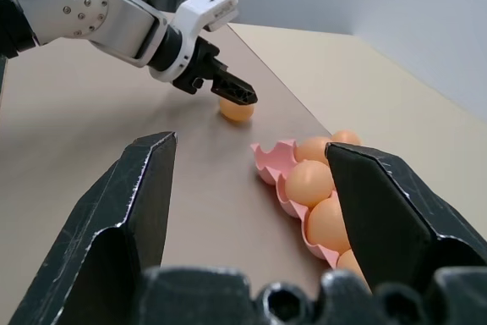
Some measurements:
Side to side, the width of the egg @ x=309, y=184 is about 40mm.
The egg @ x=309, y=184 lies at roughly 291mm from the camera.
